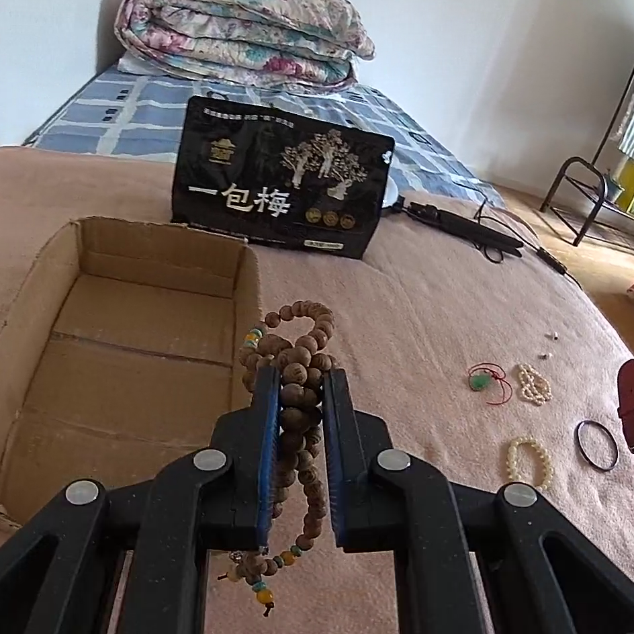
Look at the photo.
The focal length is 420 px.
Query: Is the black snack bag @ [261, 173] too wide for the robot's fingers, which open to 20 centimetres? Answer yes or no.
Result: No
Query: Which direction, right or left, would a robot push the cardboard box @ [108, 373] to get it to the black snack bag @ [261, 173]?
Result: Right
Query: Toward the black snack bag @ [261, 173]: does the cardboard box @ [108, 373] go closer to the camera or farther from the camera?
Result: Farther
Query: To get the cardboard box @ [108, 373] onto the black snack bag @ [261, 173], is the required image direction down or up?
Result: Up
